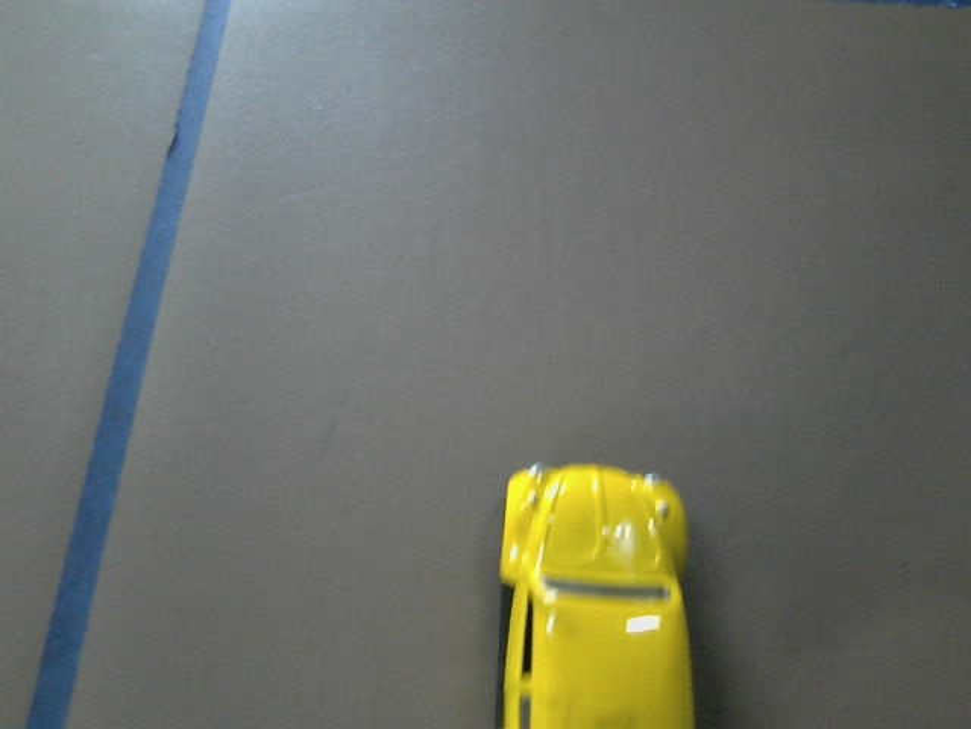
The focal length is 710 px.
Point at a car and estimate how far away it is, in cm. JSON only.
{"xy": [595, 535], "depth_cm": 17.1}
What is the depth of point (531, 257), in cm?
24.6
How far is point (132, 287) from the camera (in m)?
0.237
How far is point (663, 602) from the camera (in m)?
0.162
